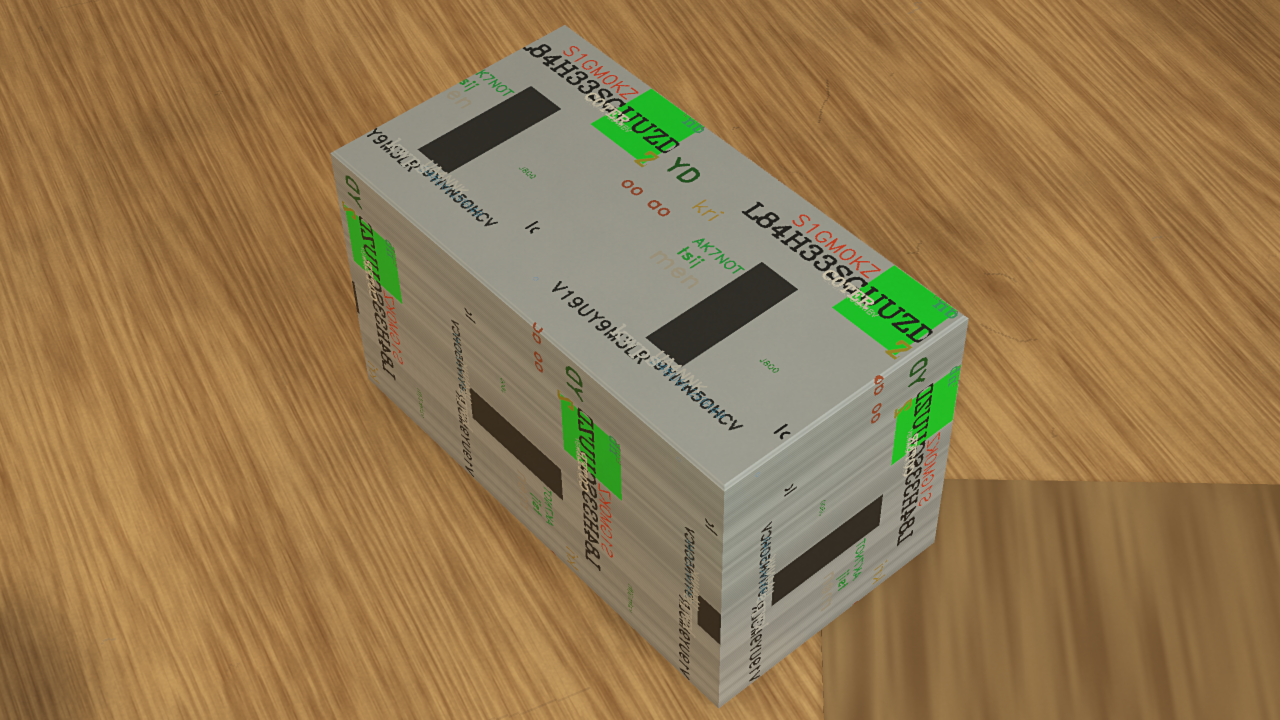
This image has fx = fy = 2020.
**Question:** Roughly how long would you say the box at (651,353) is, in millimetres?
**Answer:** 148 millimeters

